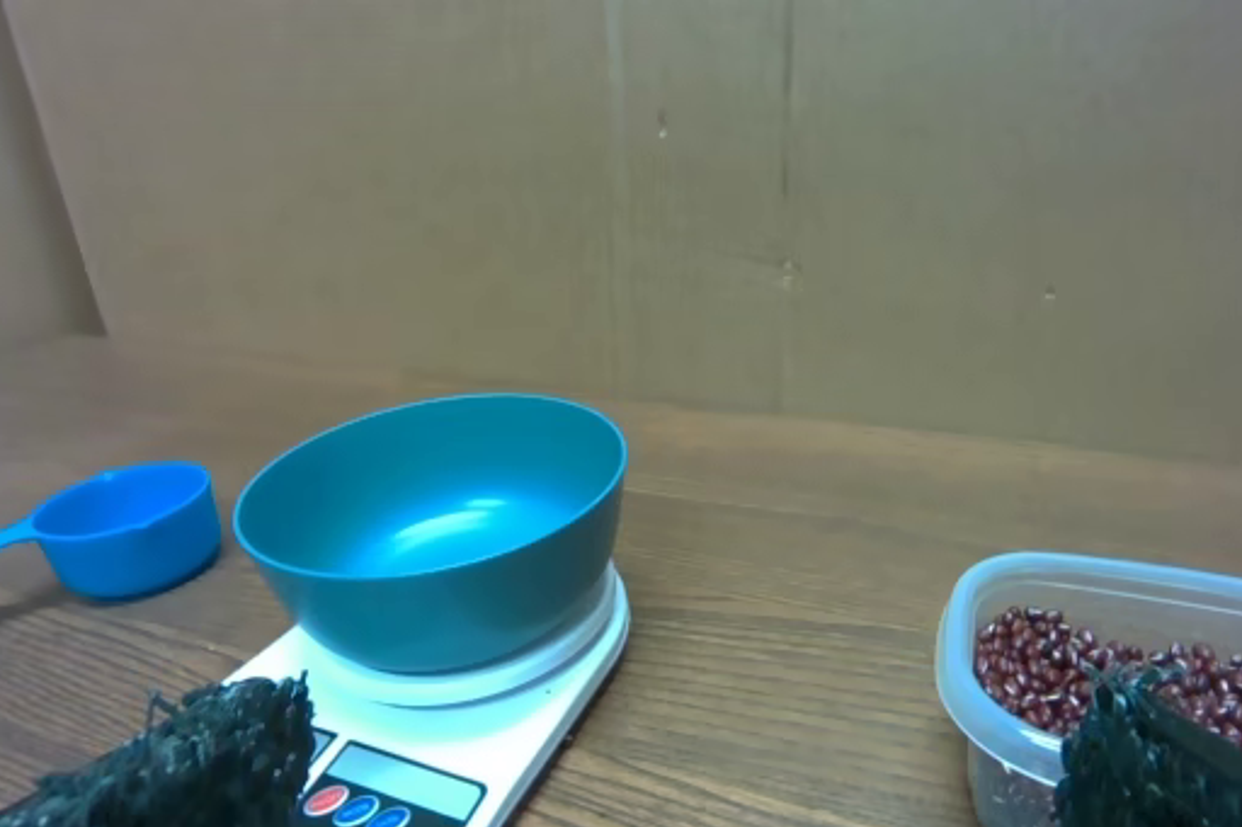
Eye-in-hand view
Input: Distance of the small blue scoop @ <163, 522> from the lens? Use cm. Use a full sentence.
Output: Relative to the camera, the small blue scoop @ <163, 522> sits at a depth of 43.3 cm.
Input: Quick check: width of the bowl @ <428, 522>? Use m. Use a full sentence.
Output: The width of the bowl @ <428, 522> is 0.138 m.
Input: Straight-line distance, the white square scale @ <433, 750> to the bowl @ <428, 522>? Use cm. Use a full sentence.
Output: The vector from the white square scale @ <433, 750> to the bowl @ <428, 522> has a length of 14.2 cm.
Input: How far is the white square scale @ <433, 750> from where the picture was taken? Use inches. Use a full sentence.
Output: The estimated depth of the white square scale @ <433, 750> from the camera is 12.1 in.
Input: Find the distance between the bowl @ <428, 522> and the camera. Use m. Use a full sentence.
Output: The distance between the lens and the bowl @ <428, 522> is 0.420 m.
